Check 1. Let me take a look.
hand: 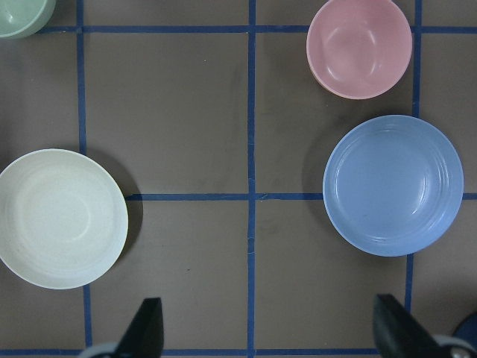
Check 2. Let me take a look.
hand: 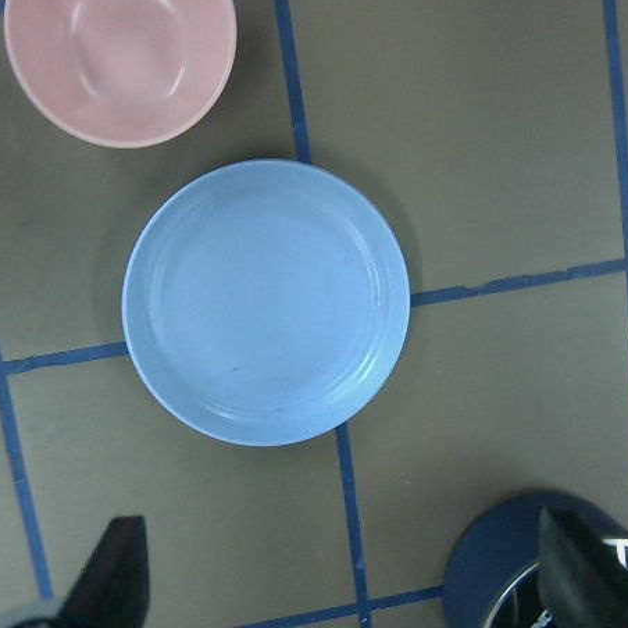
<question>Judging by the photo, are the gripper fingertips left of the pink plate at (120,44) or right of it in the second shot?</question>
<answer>right</answer>
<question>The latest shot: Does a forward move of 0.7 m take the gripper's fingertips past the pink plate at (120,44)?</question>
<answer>yes</answer>
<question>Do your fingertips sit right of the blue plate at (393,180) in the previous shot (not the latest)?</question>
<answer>no</answer>
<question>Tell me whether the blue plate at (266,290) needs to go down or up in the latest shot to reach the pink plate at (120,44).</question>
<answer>up</answer>
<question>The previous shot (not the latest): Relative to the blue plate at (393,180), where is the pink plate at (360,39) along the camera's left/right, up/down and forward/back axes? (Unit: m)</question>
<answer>left 0.06, up 0.20 and back 0.02</answer>
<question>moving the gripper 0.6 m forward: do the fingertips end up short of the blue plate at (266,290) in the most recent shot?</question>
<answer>no</answer>
